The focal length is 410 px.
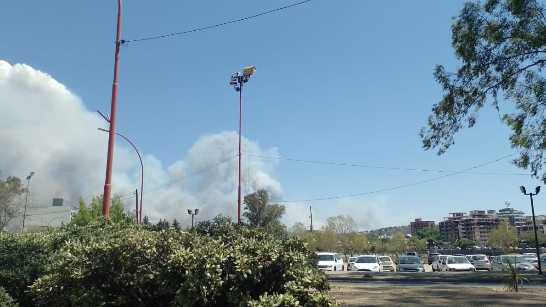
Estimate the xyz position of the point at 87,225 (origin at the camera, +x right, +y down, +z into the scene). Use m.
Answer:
(-4.18, 1.62, 9.18)

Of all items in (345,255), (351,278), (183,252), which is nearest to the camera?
(183,252)

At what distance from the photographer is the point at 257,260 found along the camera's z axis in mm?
5331

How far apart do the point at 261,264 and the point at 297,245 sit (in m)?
1.23

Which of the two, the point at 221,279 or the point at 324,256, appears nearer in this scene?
the point at 221,279

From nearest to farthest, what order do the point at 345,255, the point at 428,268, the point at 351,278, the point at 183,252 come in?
the point at 183,252, the point at 351,278, the point at 428,268, the point at 345,255

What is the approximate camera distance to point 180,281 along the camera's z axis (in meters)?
5.14

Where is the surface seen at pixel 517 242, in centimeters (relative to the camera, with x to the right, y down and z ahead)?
(4412, 1602, 7471)

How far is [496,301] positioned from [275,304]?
8.86 meters

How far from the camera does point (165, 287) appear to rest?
5.10 m

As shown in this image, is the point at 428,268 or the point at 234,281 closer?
the point at 234,281

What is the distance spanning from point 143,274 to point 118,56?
798 cm

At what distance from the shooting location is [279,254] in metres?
5.37

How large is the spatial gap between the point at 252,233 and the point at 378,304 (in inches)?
219

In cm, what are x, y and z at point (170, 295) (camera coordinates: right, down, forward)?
(-140, 194, 556)

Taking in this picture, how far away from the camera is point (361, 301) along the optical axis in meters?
11.1

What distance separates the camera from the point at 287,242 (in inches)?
249

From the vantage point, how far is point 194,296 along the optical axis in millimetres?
4804

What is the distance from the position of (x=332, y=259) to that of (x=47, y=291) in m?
27.5

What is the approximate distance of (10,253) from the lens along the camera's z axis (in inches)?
292

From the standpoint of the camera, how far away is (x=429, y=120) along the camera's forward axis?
53.4 feet

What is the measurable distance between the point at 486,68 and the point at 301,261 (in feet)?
41.7

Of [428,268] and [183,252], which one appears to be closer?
[183,252]
